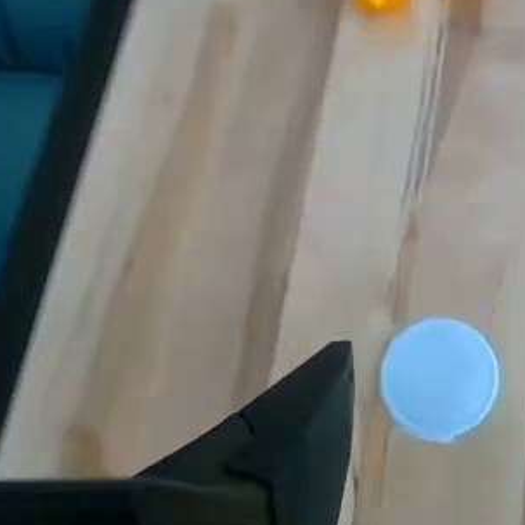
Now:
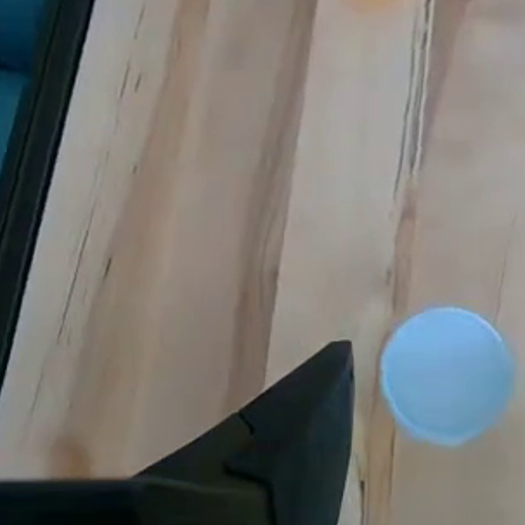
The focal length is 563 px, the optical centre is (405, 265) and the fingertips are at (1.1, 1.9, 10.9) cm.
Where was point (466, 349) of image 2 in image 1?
[459, 358]
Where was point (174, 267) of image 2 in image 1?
[189, 272]
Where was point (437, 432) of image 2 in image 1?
[430, 432]
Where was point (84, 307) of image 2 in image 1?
[102, 302]
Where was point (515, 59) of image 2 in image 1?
[518, 94]
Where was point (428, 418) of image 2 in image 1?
[422, 419]
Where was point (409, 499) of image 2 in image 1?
[400, 498]
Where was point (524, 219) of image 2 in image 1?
[519, 242]
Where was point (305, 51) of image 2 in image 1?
[324, 76]
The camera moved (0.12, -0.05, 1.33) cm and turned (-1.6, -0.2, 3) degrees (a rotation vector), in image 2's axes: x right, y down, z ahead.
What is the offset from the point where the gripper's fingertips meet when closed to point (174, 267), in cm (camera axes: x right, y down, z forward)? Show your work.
Same point in image 1: (189, 272)
Lens distortion: small, but the shift is too small to rely on once the turn is undone
Depth by eye ≈ 19.1 cm
Right of the camera = (x - centre x) * depth / focal length = (174 - 405) * 19.1 / 563 = -7.8 cm
Down from the camera = (y - centre y) * depth / focal length = (267 - 265) * 19.1 / 563 = 0.1 cm
From the fingertips = (right, down, depth) - fingertips = (-7.8, 0.1, 19.1) - (1.1, 1.9, 10.9) = (-8.9, -1.8, 8.2) cm
Between the fingers? no
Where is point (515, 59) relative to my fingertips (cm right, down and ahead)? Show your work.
Same point in image 1: (518, 94)
Lens distortion: small, but the shift is too small to rely on once the turn is undone
Depth by eye ≈ 19.2 cm
Right of the camera = (x - centre x) * depth / focal length = (515 - 405) * 19.2 / 563 = 3.8 cm
Down from the camera = (y - centre y) * depth / focal length = (59 - 265) * 19.2 / 563 = -7.0 cm
From the fingertips = (right, down, depth) - fingertips = (3.8, -7.0, 19.2) - (1.1, 1.9, 10.9) = (2.7, -8.9, 8.3) cm
Between the fingers? no
